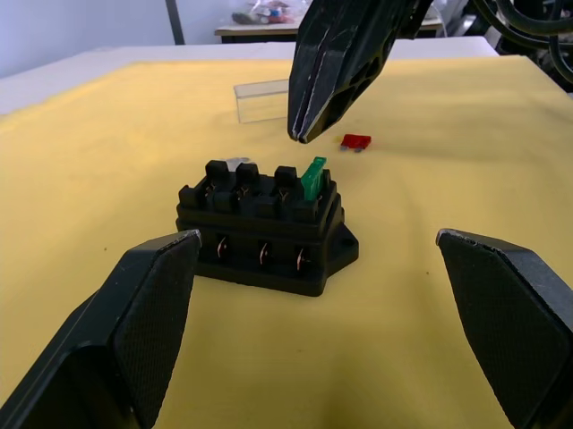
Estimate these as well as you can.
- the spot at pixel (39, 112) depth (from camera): 36.3 centimeters
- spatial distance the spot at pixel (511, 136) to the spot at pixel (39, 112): 43.3 centimeters
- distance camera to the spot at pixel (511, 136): 23.1 centimeters
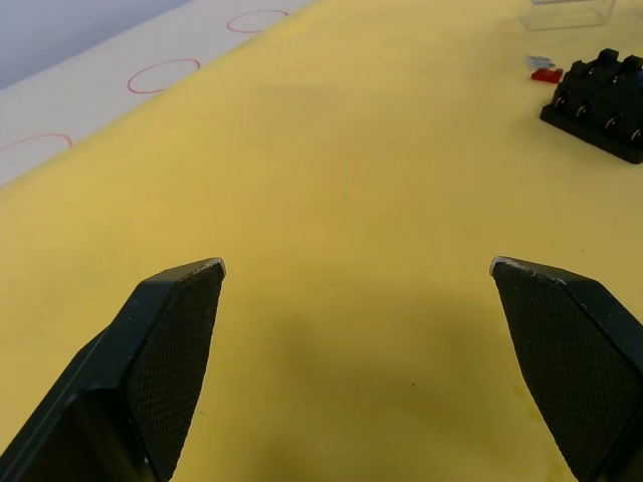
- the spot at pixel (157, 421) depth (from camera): 6.4 centimeters
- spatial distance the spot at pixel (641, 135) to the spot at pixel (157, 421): 25.5 centimeters
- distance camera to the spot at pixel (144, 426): 6.0 centimeters
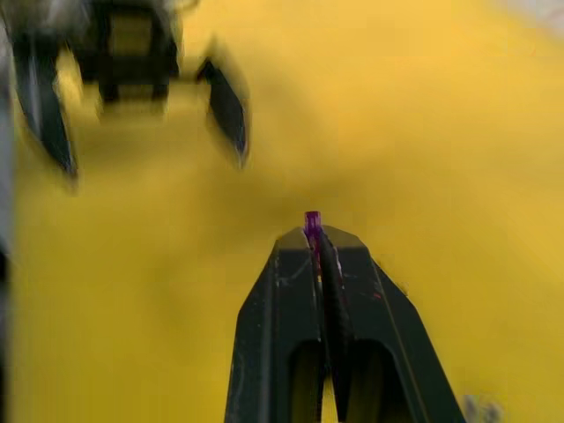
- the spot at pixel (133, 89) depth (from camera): 18.8 centimeters
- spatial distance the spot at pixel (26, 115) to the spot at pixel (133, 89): 5.5 centimeters
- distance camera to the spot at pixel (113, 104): 19.2 centimeters
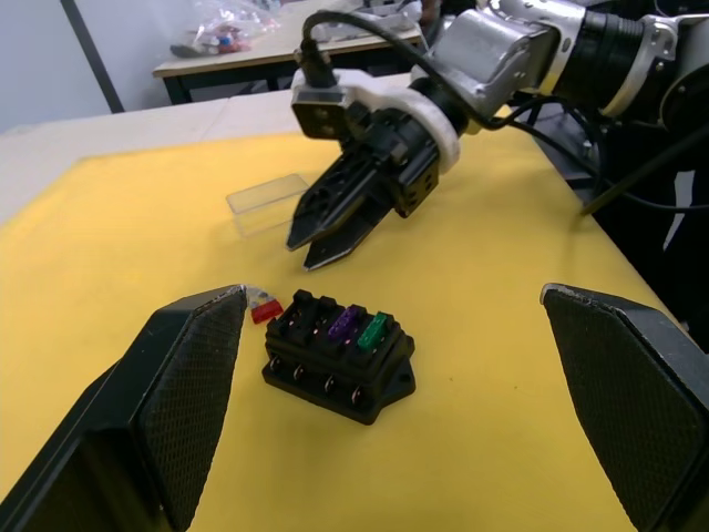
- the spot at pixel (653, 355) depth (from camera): 6.6 centimeters
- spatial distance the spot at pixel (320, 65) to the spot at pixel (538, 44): 13.3 centimeters
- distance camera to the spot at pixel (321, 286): 28.0 centimeters
